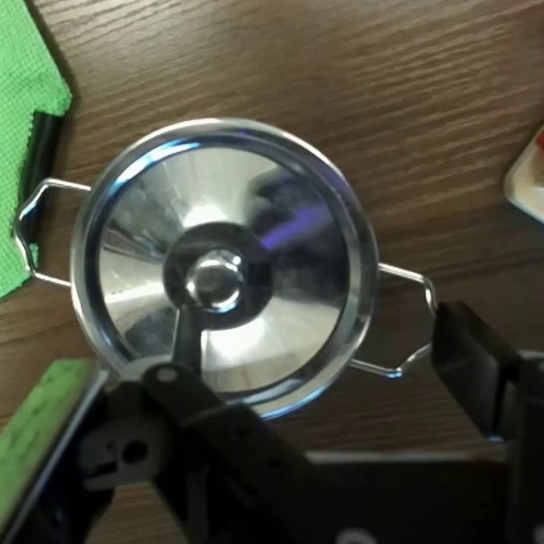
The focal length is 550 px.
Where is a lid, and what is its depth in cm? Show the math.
Position in the image: (223, 248)
Edges: (78, 219), (372, 299)
Size in pixels = √((372 - 78)² + (299 - 219)²) = 305 px
Real size ≈ 10.1 cm
Distance from the camera = focal length × real size / size in pixels = 550 × 10.1 / 305 = 18.2 cm
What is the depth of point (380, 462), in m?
0.096
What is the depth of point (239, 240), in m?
0.180
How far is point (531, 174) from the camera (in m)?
0.180
